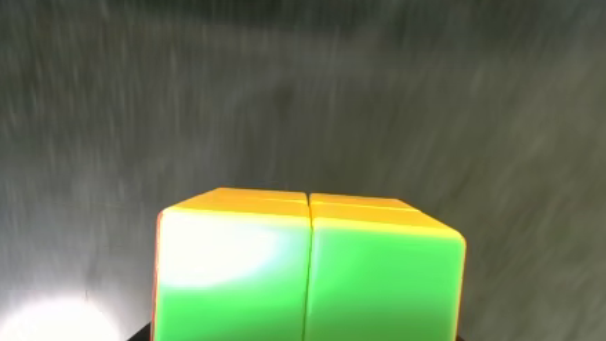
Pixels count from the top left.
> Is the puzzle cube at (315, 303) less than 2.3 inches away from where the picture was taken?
Nope
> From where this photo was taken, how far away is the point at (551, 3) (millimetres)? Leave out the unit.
267
